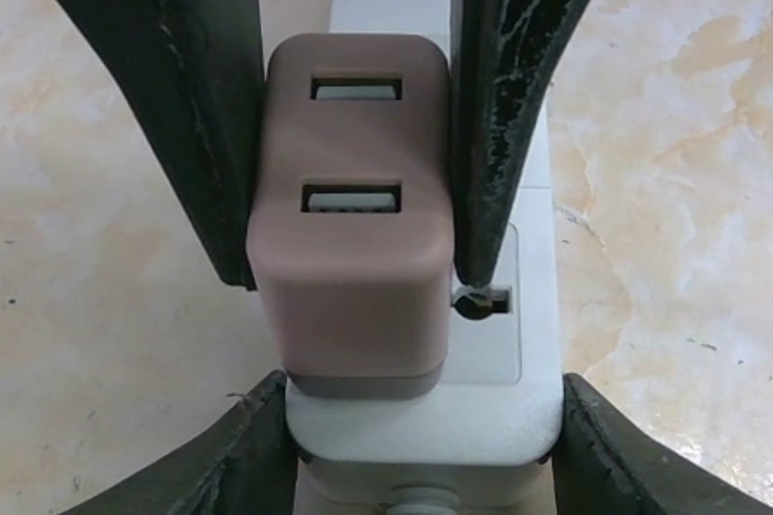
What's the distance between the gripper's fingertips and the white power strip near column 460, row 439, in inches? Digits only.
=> 1.1
